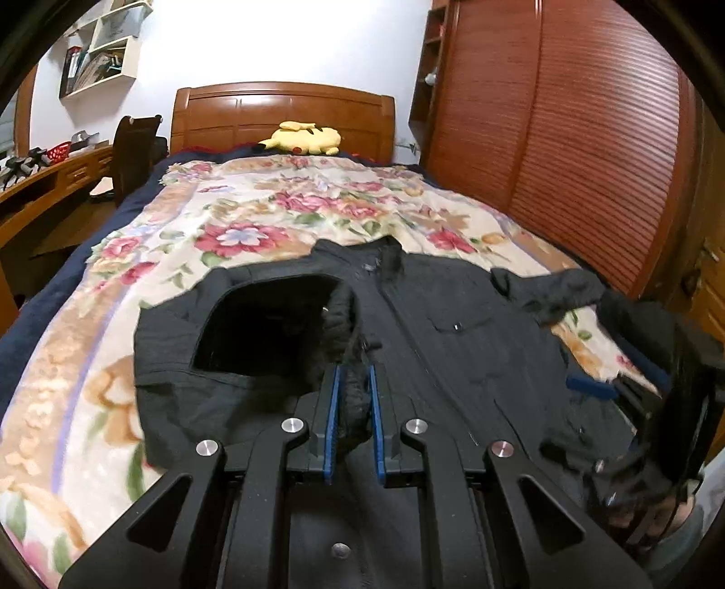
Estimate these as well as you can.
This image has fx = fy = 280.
camera range to pixel 553,348 (cm):
36.2
pixel 415,534 camera range (cm):
15.4
measured depth of pixel 251,137 (cm):
133.0
depth at pixel 577,435 (cm):
22.9
depth of pixel 443,241 (cm):
67.1
